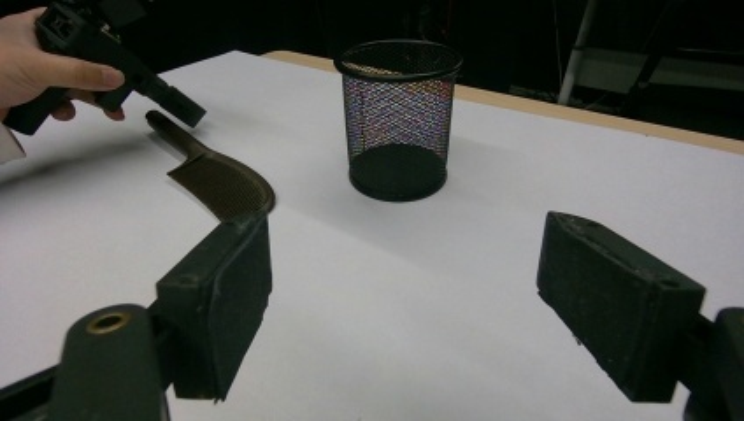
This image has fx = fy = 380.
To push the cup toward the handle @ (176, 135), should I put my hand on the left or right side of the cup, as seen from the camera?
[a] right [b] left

a

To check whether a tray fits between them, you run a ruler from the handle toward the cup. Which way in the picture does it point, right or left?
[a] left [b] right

b

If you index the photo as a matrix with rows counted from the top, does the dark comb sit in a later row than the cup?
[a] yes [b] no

a

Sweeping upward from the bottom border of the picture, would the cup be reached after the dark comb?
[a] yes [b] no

a

